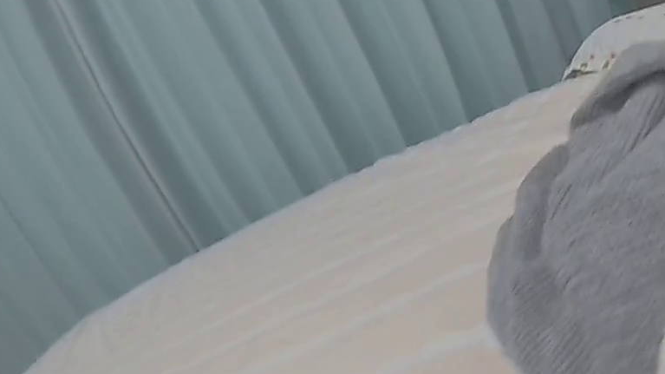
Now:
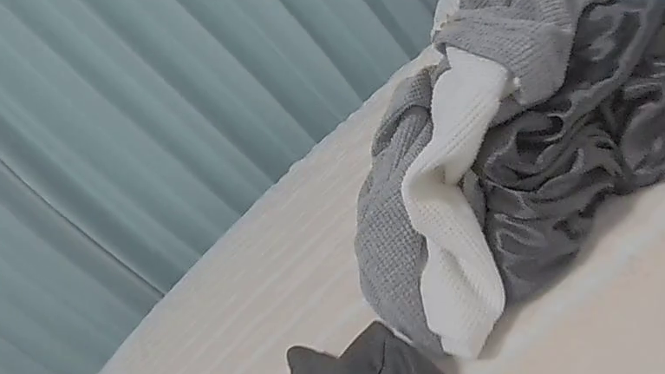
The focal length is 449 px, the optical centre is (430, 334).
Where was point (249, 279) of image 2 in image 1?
[298, 259]
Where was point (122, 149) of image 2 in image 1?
[208, 88]
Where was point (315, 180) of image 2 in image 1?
[405, 177]
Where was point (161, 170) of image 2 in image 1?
[240, 123]
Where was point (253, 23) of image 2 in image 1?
[384, 5]
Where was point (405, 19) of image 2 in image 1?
[536, 54]
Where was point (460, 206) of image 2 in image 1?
out of view
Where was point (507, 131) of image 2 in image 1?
out of view
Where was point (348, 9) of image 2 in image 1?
[483, 23]
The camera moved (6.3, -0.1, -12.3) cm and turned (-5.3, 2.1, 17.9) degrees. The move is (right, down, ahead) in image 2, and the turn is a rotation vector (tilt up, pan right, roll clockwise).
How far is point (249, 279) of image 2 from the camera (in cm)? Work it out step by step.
In image 1: (298, 259)
Lens distortion: too large to triangulate
Estimated depth ~ 65.7 cm
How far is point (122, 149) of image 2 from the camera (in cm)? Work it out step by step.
In image 1: (208, 88)
Lens distortion: too large to triangulate
Estimated depth ~ 114.1 cm
